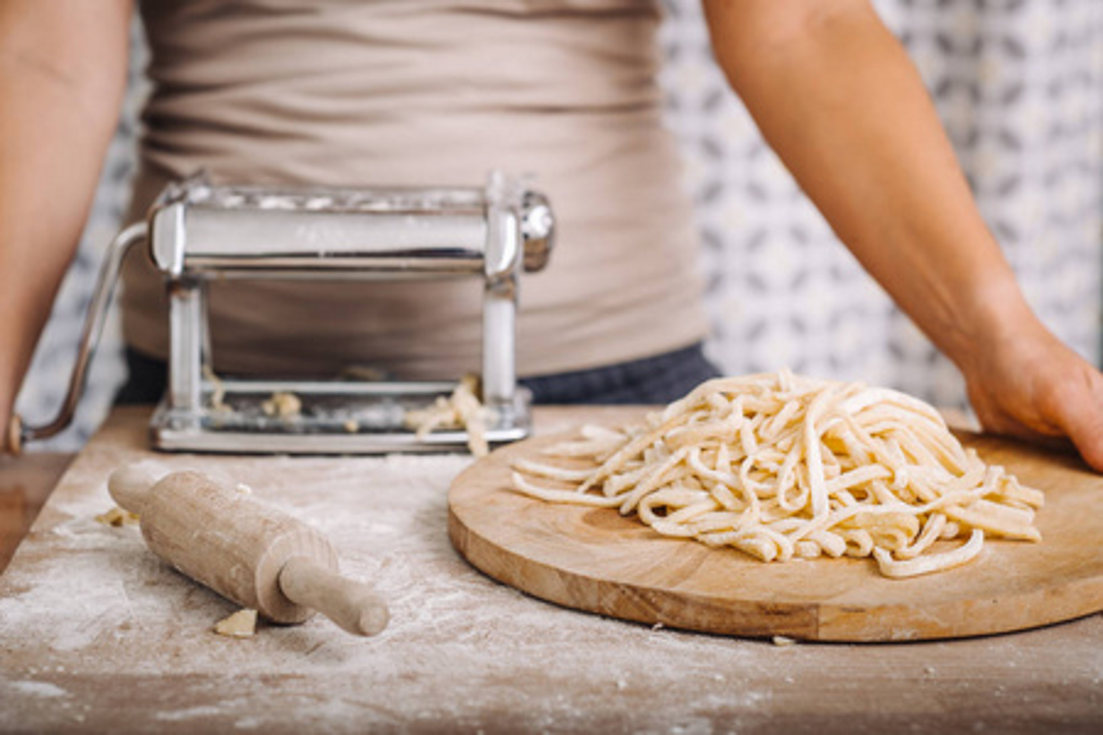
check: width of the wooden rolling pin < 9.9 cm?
Yep
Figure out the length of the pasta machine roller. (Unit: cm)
29.9
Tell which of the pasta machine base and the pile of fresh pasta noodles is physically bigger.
pile of fresh pasta noodles
